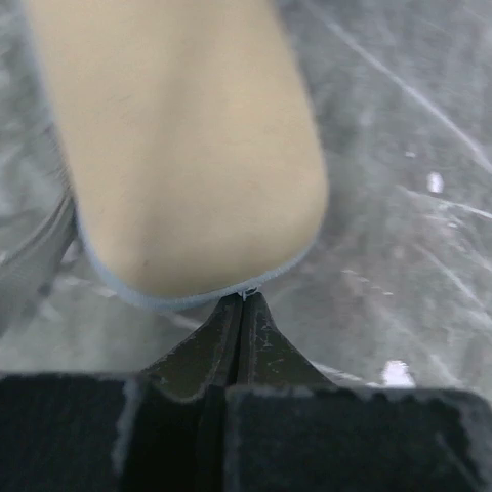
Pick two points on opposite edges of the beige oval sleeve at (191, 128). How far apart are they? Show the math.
Real size: about 7.1 cm
Edge pixels: (67, 160), (307, 100)
Size in pixels = sqrt((307 - 67)^2 + (160 - 100)^2) = 247 px
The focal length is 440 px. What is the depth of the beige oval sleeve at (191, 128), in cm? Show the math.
Distance from the camera = focal length * real size / size in pixels = 440 * 7.1 / 247 = 12.6 cm
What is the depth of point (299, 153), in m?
0.13
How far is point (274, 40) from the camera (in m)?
0.13
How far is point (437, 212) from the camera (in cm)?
17.7
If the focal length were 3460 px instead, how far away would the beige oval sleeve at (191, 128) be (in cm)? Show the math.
Distance from the camera = focal length * real size / size in pixels = 3460 * 7.1 / 247 = 99.5 cm
